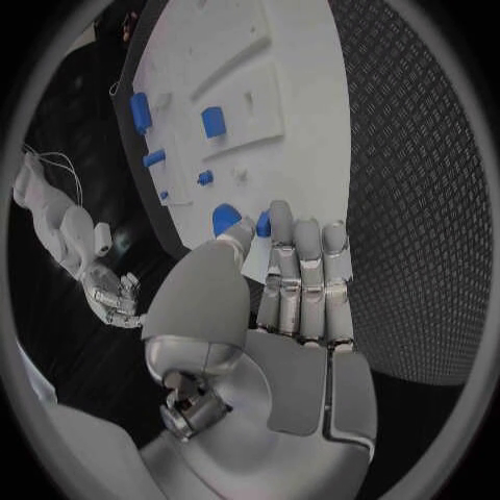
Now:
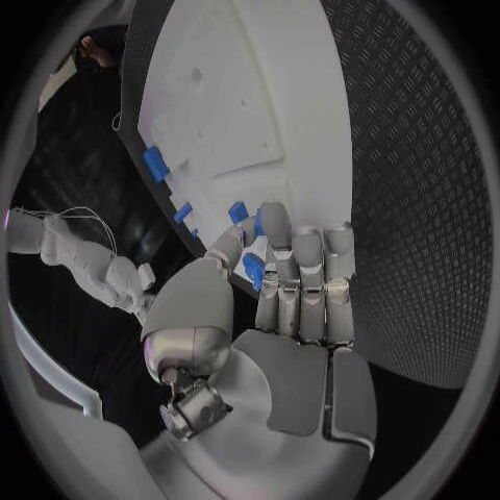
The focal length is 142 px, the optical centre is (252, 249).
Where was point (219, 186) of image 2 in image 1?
[198, 111]
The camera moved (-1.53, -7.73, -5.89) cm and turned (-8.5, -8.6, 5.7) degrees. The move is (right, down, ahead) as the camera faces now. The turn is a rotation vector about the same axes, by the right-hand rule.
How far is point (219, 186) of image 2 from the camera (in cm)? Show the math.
Same point in image 1: (198, 111)
Lens distortion: too large to triangulate
Depth by eye ≈ 17.8 cm
